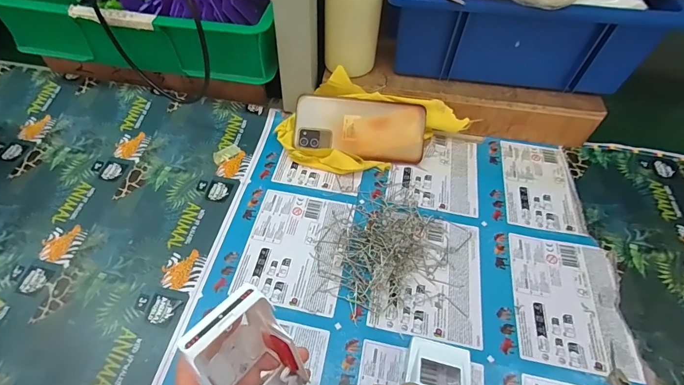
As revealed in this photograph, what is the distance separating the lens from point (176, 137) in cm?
49.2

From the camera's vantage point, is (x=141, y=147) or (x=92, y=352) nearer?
(x=92, y=352)

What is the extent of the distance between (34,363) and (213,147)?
0.938 feet

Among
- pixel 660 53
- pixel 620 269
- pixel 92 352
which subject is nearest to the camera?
pixel 92 352

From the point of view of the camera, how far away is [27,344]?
0.343 m

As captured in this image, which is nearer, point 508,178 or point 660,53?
point 508,178

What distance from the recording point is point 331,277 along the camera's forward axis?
0.389 m

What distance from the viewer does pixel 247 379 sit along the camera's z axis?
25.8cm

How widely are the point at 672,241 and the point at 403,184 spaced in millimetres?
299

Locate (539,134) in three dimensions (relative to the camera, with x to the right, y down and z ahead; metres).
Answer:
(0.261, -0.077, 0.500)

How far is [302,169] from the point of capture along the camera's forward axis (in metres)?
0.471

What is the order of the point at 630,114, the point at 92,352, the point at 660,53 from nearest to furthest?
1. the point at 92,352
2. the point at 660,53
3. the point at 630,114

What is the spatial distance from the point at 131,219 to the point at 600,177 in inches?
22.29

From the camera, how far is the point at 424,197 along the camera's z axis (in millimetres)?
451

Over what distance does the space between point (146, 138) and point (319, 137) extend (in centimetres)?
23.6

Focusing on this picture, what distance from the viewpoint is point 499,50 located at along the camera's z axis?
0.439 meters

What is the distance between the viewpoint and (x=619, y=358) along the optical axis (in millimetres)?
349

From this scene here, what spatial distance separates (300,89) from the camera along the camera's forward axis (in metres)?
0.475

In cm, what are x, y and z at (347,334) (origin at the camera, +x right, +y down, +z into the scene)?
(0.5, 13.5, 35.9)

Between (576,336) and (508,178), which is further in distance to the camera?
(508,178)

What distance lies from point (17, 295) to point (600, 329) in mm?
574

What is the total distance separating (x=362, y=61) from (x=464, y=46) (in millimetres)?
122

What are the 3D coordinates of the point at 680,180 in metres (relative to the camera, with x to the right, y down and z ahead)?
(0.424, -0.015, 0.483)
